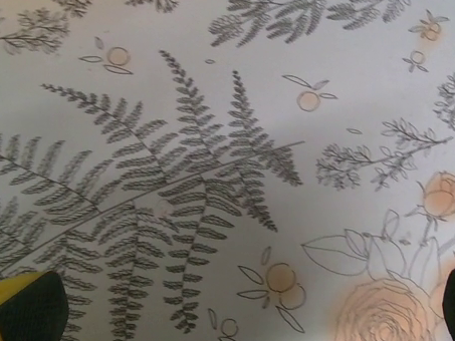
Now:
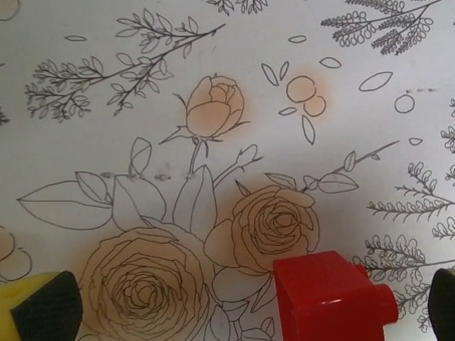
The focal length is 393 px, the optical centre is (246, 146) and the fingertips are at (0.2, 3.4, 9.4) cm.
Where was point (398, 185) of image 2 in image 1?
out of view
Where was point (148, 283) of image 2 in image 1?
[387, 324]
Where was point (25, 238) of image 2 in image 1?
[303, 276]
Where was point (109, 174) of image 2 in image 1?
[368, 234]
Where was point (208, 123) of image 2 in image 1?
[438, 206]
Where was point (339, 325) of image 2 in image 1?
out of view
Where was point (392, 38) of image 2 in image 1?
out of view
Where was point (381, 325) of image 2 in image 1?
out of view
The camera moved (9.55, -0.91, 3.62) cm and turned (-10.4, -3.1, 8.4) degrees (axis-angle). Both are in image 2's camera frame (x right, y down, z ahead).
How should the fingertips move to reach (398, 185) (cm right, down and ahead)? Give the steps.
Same point in image 1: out of view, so can't triangulate
Depth ~ 11.9 cm
Right of the camera = (x - centre x) * depth / focal length = (398 - 246) * 11.9 / 393 = 4.6 cm
Down from the camera = (y - centre y) * depth / focal length = (185 - 146) * 11.9 / 393 = 1.2 cm
Offset = (right, down, depth) - fingertips = (4.6, 1.2, 11.9) - (0.2, 3.4, 9.4) = (4.4, -2.2, 2.5) cm
Between the fingers? no
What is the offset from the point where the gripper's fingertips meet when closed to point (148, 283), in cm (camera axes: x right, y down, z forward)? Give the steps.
Same point in image 1: (387, 324)
Lens distortion: small
Corrected for the turn = (387, 324) rotated by (10.4, 3.1, -8.4) degrees = (421, 224)
Disparity in x = 421 - 148 = 273 px
Pixels from centre = 421 - 246 = 175 px
Depth = (focal length * move right - pixels from centre * move ahead) / disparity = (393 * 9.55 - 175 * 3.62) / 273 = (3753.15 - 633.5) / 273 = 3119.65 / 273 = 11.4 cm
Right of the camera = (x - centre x) * depth / focal length = (148 - 246) * 11.4 / 393 = -2.8 cm
Down from the camera = (y - centre y) * depth / focal length = (283 - 146) * 11.4 / 393 = 4.0 cm
Offset = (right, down, depth) - fingertips = (-2.8, 4.0, 11.4) - (0.2, 3.4, 9.4) = (-3.0, 0.6, 2.0) cm
Between the fingers? no
